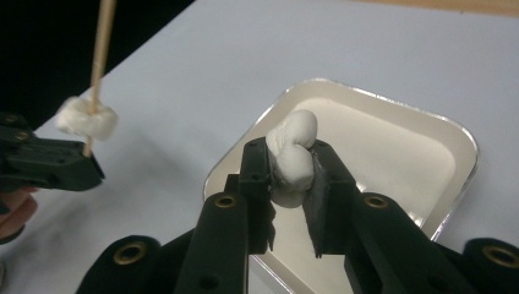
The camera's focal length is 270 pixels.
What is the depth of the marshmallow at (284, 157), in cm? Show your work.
Real size ≈ 1.5 cm
Opposite edges: (269, 156), (312, 160)
Apparent size = √((312 − 269)² + (160 − 156)²) = 43 px
Depth = focal length × real size ÷ apparent size = 270 × 1.5 ÷ 43 = 9.4 cm
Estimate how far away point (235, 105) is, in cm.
28.2
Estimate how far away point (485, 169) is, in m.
0.170
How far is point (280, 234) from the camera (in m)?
0.188
